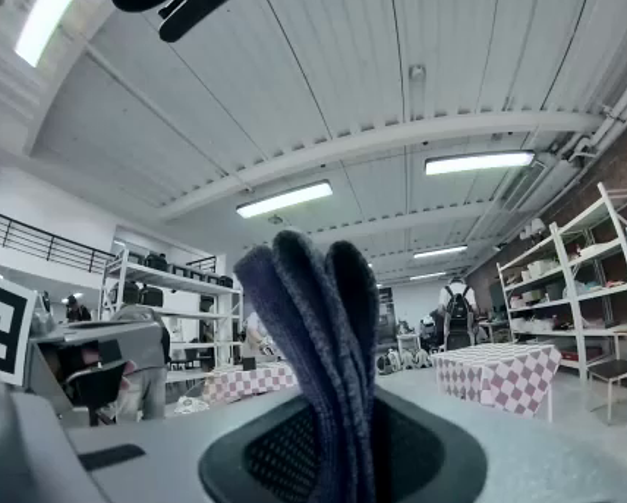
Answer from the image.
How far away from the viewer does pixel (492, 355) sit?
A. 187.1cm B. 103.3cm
B
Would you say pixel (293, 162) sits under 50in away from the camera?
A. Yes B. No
B
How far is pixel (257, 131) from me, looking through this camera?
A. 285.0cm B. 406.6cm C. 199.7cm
C
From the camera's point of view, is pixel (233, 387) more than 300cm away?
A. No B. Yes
A
